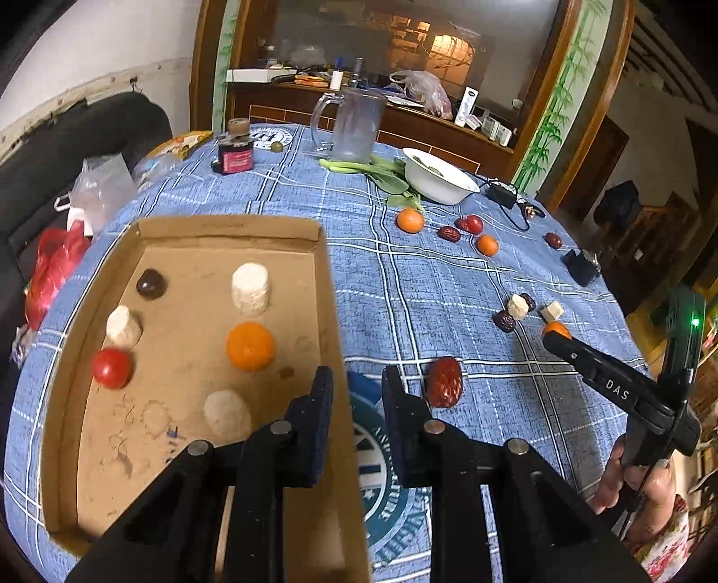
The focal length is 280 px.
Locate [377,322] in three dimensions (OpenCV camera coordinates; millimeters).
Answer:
(17, 18, 244)

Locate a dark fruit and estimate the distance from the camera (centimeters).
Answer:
(151, 284), 18.7 centimeters

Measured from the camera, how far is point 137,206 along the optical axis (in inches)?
10.25

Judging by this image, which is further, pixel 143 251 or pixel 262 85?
pixel 262 85

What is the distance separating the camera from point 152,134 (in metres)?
0.755

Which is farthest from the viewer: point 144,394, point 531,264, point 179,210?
point 531,264

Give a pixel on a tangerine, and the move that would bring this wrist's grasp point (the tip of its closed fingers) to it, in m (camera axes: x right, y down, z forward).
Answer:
[250,345], offset (-0.070, -0.006, 0.039)

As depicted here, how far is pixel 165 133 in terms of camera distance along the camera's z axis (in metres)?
0.830

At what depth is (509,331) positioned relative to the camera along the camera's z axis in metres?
0.271

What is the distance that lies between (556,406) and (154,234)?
1.499 feet

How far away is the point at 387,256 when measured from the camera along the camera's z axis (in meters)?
0.311

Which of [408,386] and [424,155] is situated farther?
[424,155]

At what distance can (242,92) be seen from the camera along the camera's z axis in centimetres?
84.7

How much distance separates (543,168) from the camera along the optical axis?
917 millimetres

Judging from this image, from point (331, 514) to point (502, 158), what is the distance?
1.126 meters

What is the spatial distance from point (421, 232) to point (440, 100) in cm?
77.3

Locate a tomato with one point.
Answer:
[112,368]

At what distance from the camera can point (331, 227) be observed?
0.320 meters

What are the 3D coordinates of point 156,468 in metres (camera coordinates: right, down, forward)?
(-0.128, 0.106, 0.116)

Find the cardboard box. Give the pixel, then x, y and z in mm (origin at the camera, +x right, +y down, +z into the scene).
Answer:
[326, 287], at (-25, -12, 221)

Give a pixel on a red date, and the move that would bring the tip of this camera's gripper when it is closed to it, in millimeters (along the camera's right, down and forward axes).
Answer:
[444, 381], offset (66, 25, 65)

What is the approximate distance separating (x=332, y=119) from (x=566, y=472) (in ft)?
3.694
